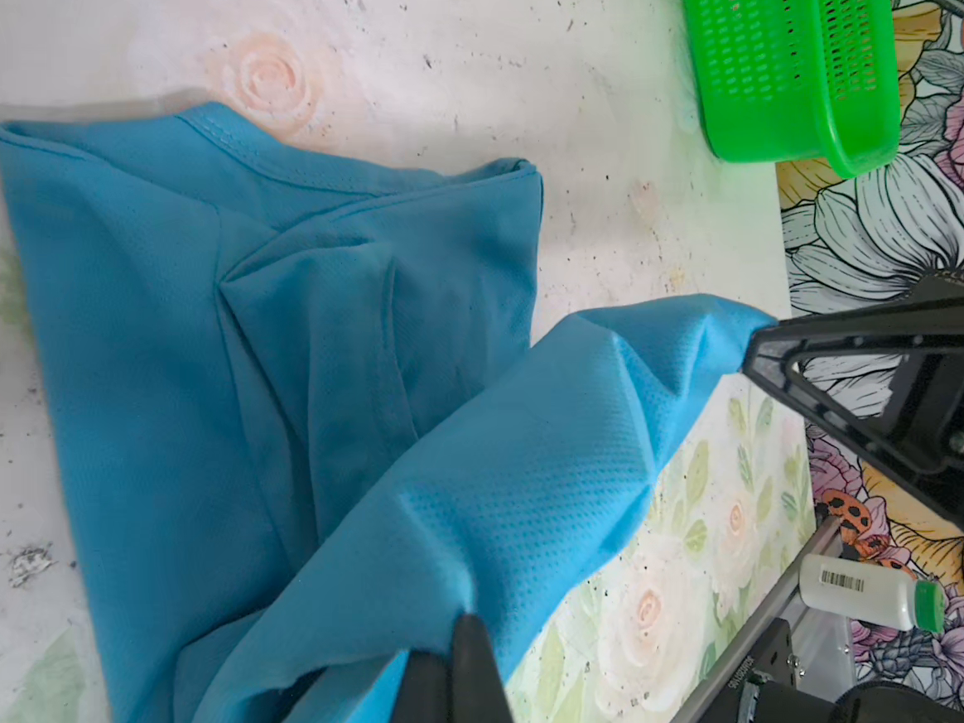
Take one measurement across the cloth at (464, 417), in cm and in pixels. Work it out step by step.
Real size ≈ 21.8 cm
Edge pixels: (65, 498), (739, 362)
Apparent size = √((739 − 65)² + (498 − 362)²) = 688 px
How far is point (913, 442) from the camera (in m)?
0.187
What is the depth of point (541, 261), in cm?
32.0
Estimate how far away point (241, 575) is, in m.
0.191
